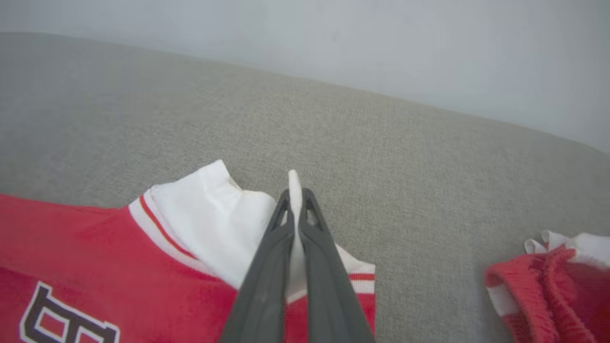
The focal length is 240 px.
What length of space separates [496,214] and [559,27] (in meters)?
0.305

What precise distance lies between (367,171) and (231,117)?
0.136 meters

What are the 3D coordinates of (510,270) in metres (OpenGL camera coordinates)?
(0.123, -0.060, -0.135)

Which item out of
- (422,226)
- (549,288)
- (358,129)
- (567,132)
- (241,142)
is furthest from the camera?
(567,132)

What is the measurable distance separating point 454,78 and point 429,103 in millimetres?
58

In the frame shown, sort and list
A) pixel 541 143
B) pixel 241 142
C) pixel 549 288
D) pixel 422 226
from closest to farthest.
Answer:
pixel 549 288, pixel 422 226, pixel 241 142, pixel 541 143

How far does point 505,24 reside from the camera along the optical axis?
11.94 inches

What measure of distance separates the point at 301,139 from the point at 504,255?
0.588 feet

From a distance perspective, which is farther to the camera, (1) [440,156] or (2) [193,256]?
(1) [440,156]

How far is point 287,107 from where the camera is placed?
24.5 cm

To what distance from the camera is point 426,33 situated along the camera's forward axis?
34.1 centimetres

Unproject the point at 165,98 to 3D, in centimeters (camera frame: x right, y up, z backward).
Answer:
(-14.1, 7.3, -23.6)

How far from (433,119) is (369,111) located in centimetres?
7.5

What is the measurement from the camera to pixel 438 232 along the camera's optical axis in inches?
6.71

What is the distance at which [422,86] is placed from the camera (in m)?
0.404

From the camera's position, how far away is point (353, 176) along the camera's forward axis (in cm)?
19.3

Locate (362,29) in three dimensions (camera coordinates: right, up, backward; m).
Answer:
(0.091, 0.220, -0.362)

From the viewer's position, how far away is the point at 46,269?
127mm

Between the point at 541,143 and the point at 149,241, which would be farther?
the point at 541,143

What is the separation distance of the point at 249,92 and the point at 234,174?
114mm

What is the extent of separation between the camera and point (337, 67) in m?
0.422

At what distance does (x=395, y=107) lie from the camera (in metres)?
0.272

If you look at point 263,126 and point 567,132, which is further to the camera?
point 567,132
